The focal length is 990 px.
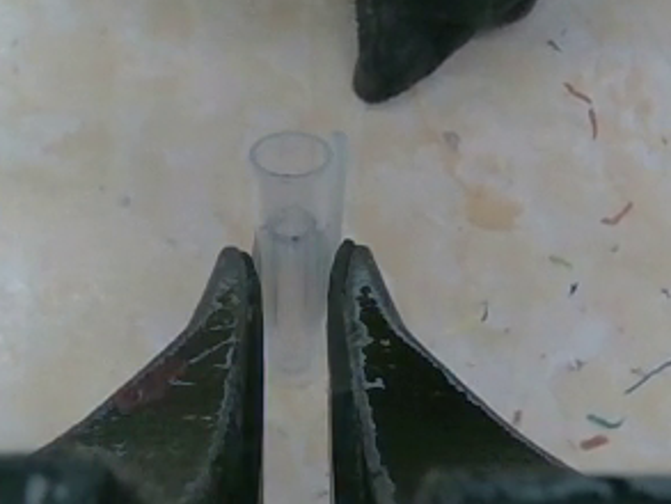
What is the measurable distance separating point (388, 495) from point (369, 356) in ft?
0.120

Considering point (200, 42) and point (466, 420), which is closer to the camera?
point (466, 420)

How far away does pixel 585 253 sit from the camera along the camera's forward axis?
1.118ft

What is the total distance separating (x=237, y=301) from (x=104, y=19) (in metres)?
0.212

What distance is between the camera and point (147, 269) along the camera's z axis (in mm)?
301

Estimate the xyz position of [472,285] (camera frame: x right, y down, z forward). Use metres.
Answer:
(0.045, 0.010, 0.327)

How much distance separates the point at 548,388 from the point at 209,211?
0.404 feet

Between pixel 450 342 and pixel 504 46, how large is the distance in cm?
10.9

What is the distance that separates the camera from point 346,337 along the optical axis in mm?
116

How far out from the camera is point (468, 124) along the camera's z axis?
0.340 metres

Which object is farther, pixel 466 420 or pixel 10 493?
pixel 466 420

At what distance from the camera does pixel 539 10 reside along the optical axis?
0.357 m

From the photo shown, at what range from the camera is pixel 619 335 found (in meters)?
0.338

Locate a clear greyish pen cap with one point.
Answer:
(294, 200)

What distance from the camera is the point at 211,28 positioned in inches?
12.69

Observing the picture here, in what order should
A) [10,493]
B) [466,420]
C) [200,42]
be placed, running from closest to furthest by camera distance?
[10,493] → [466,420] → [200,42]

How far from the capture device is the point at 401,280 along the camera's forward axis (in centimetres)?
32.1

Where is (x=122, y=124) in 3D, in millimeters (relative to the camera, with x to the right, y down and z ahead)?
(-67, -40, 308)
